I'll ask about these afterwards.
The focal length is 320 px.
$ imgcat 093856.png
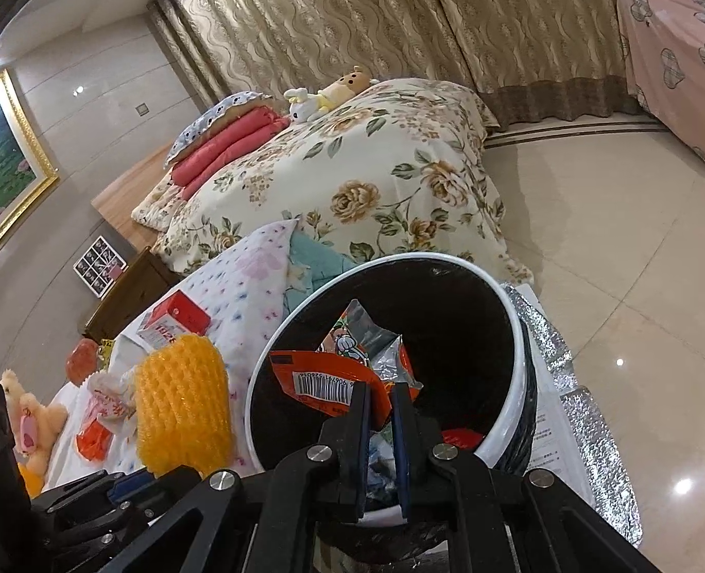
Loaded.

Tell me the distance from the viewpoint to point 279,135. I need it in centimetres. 120.6 centimetres
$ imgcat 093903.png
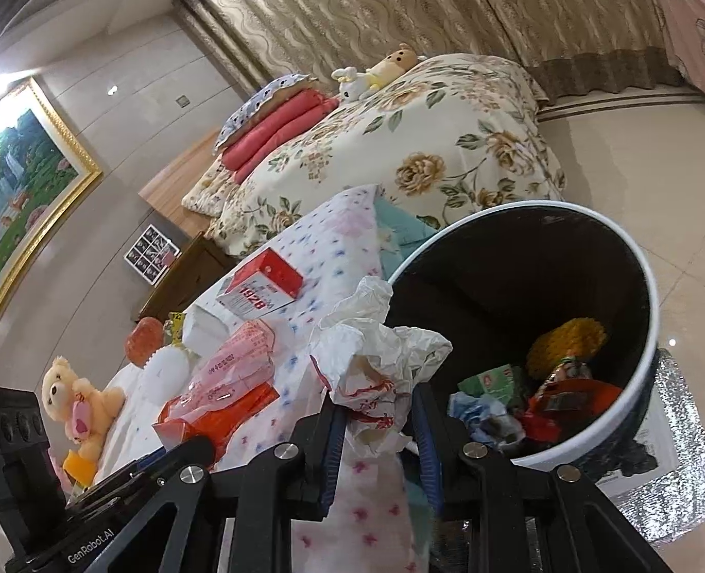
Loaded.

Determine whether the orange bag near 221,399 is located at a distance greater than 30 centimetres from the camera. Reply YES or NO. NO
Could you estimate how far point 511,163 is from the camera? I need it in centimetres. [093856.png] 119.5 centimetres
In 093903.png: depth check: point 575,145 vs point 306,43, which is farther Point 306,43
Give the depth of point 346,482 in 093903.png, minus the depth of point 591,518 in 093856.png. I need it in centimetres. 10.0 centimetres
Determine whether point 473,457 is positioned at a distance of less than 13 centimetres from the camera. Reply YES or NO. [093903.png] YES
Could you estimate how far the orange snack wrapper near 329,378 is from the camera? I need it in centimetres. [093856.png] 13.0 centimetres
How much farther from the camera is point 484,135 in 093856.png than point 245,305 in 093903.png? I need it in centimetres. 88.4 centimetres
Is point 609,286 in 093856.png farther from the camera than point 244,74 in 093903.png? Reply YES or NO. NO
